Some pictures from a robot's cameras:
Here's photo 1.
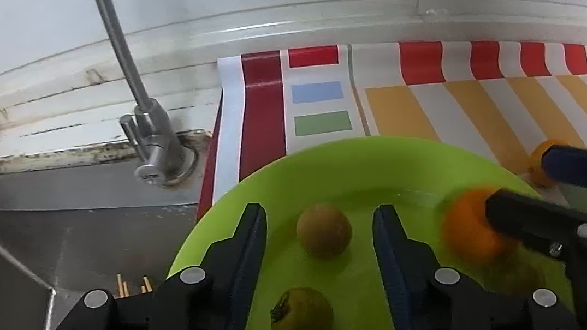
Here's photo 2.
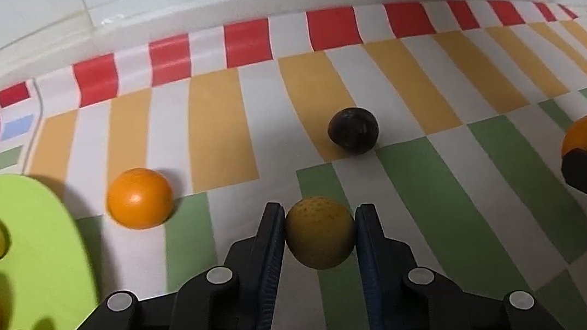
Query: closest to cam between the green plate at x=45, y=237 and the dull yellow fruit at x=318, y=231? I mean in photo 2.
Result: The dull yellow fruit
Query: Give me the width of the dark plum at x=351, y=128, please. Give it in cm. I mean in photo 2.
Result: About 2.9cm
